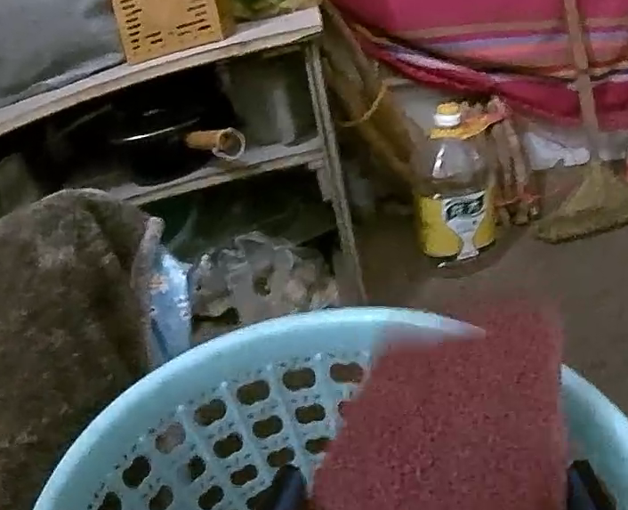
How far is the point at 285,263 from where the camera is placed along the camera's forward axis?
999mm

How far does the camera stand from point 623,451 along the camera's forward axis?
161 mm

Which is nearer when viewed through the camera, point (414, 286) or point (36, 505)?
point (36, 505)

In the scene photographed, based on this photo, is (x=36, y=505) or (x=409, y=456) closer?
(x=409, y=456)

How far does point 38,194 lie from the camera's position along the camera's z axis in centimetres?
92.0

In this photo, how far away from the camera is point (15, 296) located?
35.2 cm

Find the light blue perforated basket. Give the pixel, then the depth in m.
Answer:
[144,456], 0.231 m

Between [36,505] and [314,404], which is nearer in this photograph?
[36,505]

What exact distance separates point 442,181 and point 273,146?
348 millimetres

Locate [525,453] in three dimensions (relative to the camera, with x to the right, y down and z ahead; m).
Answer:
(0.043, 0.041, 0.102)

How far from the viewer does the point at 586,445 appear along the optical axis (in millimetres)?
179

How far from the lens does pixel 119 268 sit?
435 mm

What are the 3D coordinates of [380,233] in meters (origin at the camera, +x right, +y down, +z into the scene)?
(0.146, -0.048, 1.208)

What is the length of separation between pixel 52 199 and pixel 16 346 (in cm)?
21.5

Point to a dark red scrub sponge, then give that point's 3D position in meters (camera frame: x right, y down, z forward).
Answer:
(443, 446), at (0.027, 0.040, 0.108)

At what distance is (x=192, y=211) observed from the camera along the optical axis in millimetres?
1011

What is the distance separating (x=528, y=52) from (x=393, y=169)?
0.41m

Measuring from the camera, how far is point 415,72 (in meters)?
1.13

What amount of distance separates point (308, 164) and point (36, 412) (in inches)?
24.26
